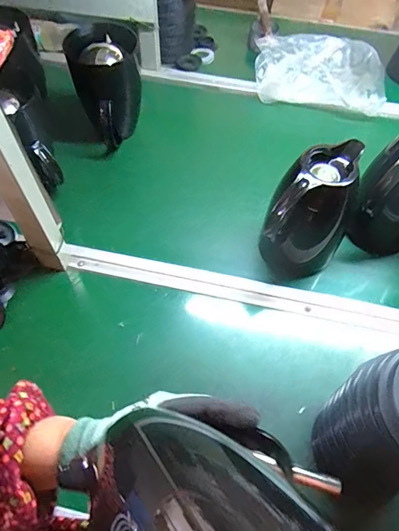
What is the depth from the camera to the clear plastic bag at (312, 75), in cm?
88.7
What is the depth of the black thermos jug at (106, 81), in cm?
73.7
